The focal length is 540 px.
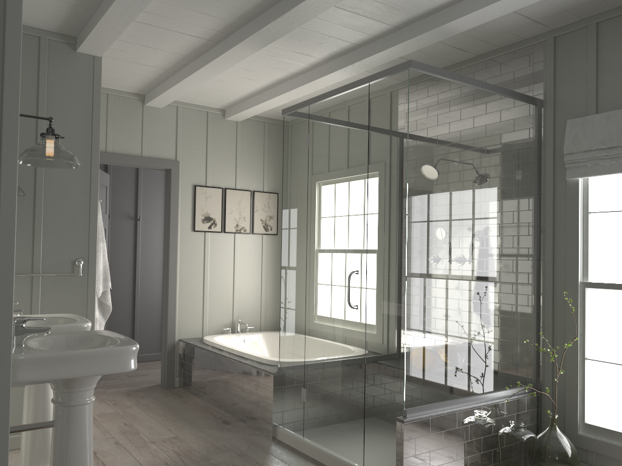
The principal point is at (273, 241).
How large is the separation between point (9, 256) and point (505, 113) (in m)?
2.91

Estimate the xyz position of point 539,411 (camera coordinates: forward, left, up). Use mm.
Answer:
(3433, -1701, -1086)

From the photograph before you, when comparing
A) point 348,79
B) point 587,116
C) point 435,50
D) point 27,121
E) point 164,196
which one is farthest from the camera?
point 164,196

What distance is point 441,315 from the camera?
3.00 m

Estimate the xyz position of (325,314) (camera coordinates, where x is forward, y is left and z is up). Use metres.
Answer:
(3.42, -0.33, -0.46)

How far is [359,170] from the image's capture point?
3.19m

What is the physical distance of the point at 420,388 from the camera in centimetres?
290

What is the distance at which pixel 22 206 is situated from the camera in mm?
3540

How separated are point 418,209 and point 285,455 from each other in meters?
1.81

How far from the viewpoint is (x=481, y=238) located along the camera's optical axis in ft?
10.5

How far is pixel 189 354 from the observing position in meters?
5.02

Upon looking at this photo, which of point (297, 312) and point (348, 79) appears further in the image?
point (348, 79)

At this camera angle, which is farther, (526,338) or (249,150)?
(249,150)

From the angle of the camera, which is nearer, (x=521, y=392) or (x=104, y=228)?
(x=521, y=392)

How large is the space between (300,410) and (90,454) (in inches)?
62.5

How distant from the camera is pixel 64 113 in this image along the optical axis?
12.1ft

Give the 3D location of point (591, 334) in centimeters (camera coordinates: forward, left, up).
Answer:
(321, -190, -55)

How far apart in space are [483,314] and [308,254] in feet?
3.74

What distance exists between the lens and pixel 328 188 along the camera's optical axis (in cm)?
343

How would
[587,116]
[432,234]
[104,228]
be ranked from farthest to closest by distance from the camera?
[104,228] > [587,116] > [432,234]

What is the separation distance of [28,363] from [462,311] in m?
2.28

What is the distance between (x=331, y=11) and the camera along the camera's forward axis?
3.24m

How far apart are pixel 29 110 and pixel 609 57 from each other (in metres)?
3.63
